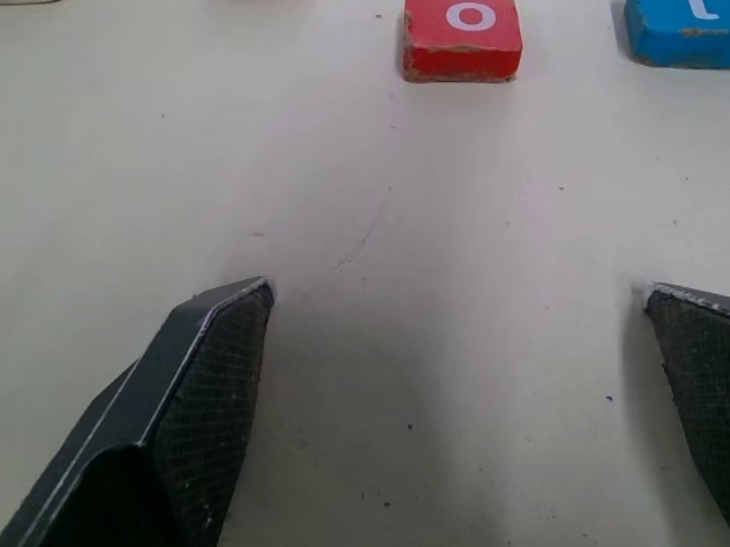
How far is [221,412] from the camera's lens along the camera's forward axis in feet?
0.25

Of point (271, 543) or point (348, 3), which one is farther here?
point (348, 3)

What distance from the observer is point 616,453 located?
0.09 m

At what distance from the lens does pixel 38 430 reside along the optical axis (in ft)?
0.32

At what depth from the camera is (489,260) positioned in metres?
0.11

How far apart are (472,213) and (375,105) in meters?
0.04

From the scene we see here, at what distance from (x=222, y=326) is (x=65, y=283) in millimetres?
57

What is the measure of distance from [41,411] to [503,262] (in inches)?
3.75

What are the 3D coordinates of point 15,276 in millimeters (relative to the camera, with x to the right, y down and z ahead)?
(-77, 1, 116)

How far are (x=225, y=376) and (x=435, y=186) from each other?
0.07 metres

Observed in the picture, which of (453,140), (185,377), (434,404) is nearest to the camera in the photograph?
(185,377)

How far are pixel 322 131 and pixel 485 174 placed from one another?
0.140 feet

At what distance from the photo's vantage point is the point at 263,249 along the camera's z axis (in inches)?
4.60

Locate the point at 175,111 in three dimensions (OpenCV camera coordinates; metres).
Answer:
(-0.051, -0.044, 0.142)

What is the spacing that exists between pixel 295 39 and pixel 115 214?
2.95 inches

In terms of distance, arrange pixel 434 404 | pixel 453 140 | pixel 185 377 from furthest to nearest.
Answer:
pixel 453 140 → pixel 434 404 → pixel 185 377

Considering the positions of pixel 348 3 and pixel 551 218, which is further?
pixel 348 3

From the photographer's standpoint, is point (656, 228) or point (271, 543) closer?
point (271, 543)

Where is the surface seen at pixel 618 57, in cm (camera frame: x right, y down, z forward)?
(7.1, -6.0, 14.4)

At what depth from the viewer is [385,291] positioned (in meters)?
0.11

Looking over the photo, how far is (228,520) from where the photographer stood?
0.284 ft

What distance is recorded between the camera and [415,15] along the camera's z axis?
0.464 ft

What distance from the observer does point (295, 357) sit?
0.10 meters
